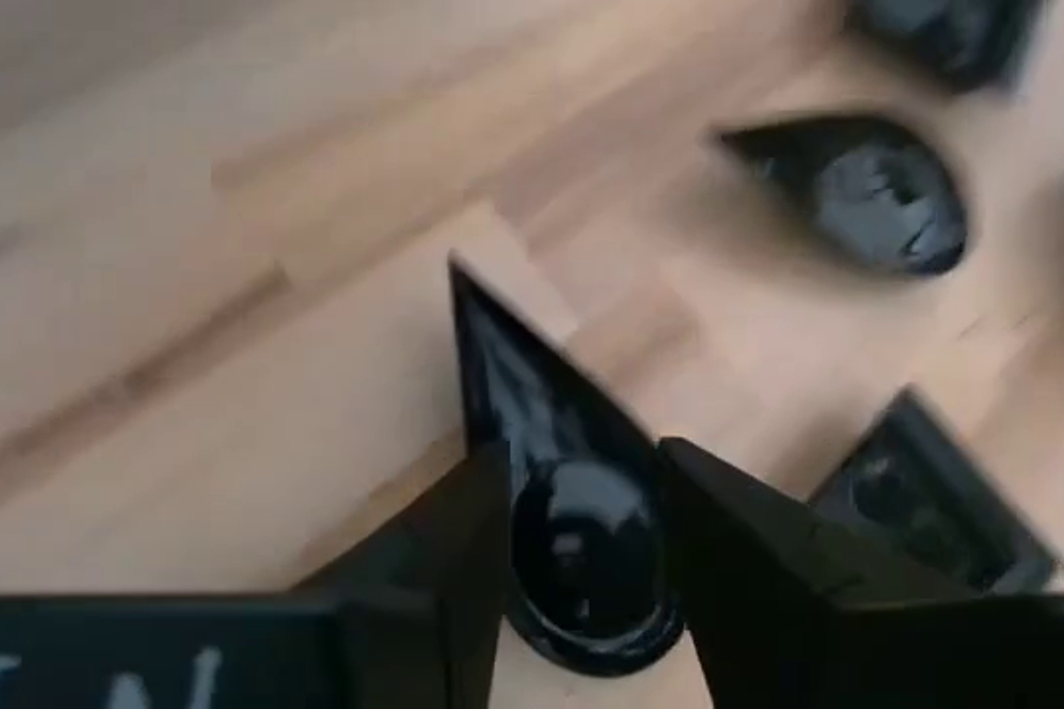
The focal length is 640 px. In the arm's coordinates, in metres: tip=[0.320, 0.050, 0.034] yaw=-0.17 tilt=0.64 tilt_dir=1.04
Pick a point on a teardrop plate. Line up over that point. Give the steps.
Teardrop plate: pixel (566, 542)
Where the gripper would land: (566, 476)
Gap right in the image ≈ 0.000 m
Gap up in the image ≈ -0.012 m
Image right, in the arm's axes = (cos(yaw), sin(yaw)) = (cos(-0.17), sin(-0.17)) = (0.986, -0.169)
Image up, in the arm's axes = (-sin(yaw), cos(yaw)) = (0.169, 0.986)
Move = gap right · image right + gap up · image up = 0.000 · (0.986, -0.169) + (-0.012) · (0.169, 0.986) = (-0.002, -0.012) m
Goal = tip + move = (0.320, 0.050) + (-0.002, -0.012) = (0.318, 0.038) m
Length of the move = √((-0.002)² + (-0.012)²) = 0.012 m
Lined up to begin with (within 0.02 m)? 0.012 < 0.02, so yes
